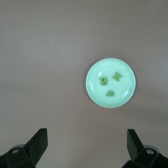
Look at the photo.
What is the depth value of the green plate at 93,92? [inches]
The green plate at 93,92 sits about 22.4 in away.

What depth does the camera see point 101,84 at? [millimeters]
Roughly 559 mm from the viewpoint.

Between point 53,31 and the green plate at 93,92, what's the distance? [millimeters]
About 306 mm, straight-line.

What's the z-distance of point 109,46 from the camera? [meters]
Estimated at 0.551 m.

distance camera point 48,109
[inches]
That's 24.5 in.

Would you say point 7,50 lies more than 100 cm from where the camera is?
No

